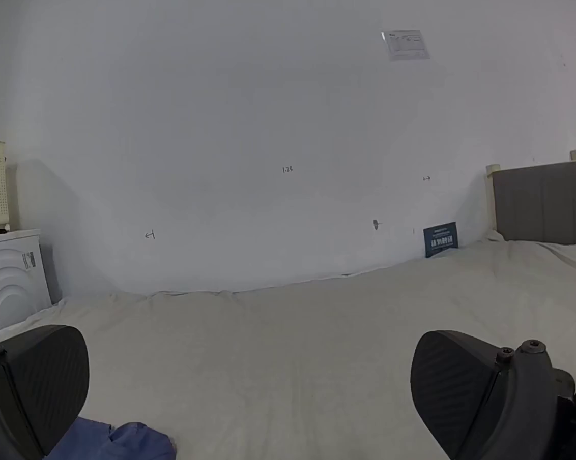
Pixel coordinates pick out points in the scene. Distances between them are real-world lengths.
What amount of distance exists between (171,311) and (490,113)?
166.1cm

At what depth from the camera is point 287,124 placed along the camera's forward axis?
1.143 m

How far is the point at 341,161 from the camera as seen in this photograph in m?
1.166

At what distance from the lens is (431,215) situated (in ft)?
3.941

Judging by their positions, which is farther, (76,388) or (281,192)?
(281,192)

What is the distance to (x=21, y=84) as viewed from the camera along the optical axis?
1061 millimetres

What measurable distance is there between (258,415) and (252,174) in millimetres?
924

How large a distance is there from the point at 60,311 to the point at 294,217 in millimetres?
1020

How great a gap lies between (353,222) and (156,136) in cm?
93.4

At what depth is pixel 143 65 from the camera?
3.570ft

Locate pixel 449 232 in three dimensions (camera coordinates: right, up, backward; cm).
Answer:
(74.0, -3.0, -121.0)

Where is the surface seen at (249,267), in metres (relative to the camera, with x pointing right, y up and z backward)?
(-0.161, -0.158, -1.206)

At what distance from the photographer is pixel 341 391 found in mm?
462

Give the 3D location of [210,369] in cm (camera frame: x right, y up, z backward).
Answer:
(-15.6, -30.5, -56.5)

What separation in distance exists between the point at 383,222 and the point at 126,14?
1637 millimetres

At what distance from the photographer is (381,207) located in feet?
3.913

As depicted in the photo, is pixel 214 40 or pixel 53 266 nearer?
pixel 214 40

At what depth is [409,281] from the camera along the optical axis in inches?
36.46

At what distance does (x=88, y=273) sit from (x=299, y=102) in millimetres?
1296

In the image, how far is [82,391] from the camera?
0.071 metres
